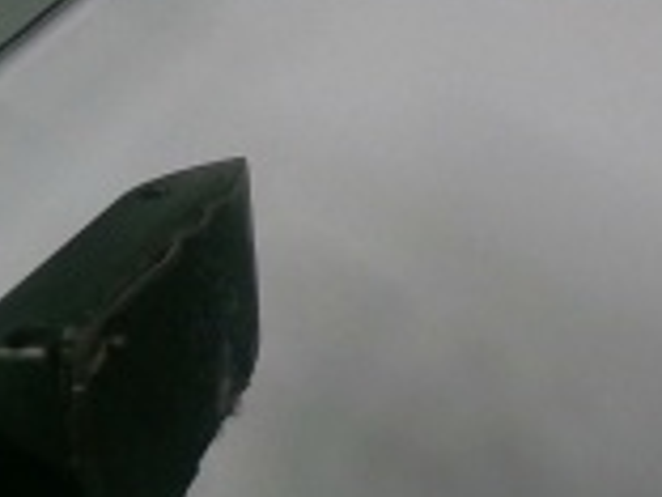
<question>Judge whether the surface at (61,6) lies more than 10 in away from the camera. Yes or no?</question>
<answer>No.</answer>
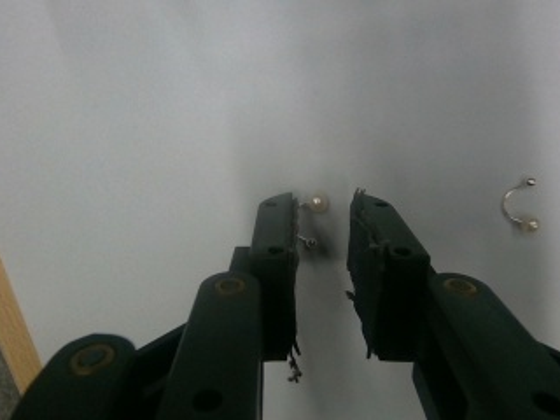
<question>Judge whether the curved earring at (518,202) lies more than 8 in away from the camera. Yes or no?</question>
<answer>No.</answer>
